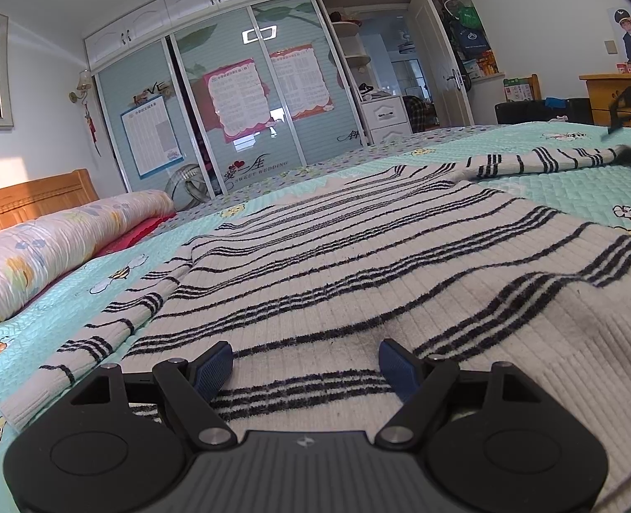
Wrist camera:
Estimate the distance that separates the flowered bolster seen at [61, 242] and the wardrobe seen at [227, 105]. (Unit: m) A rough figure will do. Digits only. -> 1.90
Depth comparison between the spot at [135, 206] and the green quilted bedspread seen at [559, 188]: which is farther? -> spot at [135, 206]
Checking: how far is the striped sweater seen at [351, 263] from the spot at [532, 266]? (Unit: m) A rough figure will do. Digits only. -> 0.13
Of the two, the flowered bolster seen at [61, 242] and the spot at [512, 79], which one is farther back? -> spot at [512, 79]
